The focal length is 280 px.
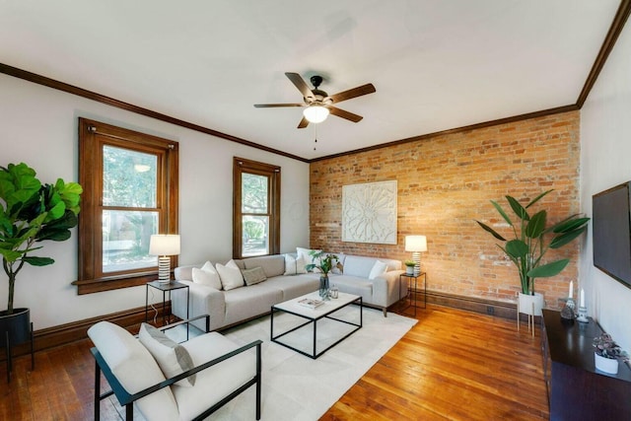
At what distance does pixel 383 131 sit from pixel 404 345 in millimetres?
3123

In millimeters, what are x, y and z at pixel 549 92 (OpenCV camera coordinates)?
(2648, -1338, 3135)

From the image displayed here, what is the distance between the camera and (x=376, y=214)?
17.3 ft

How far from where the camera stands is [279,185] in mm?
5699

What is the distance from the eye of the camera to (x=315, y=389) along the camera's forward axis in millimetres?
2287

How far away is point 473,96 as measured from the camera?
10.6 feet

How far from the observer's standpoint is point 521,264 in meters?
3.55

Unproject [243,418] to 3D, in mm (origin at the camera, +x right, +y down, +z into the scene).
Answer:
(-509, 1460, 1945)

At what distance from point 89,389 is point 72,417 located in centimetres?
35

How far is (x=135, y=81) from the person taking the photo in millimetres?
2934

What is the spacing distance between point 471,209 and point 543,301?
58.1 inches

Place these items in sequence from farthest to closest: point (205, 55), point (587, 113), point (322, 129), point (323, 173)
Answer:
point (323, 173)
point (322, 129)
point (587, 113)
point (205, 55)

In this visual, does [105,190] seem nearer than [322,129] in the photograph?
Yes

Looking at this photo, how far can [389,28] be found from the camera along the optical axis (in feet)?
6.84

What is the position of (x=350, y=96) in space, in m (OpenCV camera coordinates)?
(0.32, -1.05, 2.55)

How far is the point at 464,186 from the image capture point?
4.32 meters

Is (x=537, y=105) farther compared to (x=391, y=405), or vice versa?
(x=537, y=105)

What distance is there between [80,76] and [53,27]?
85 centimetres

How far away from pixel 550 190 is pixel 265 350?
398 centimetres

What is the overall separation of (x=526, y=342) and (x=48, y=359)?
508 centimetres

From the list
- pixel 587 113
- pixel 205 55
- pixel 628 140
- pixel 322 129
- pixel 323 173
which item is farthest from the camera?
pixel 323 173

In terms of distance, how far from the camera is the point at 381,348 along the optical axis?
3035 millimetres

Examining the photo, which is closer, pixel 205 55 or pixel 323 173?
pixel 205 55
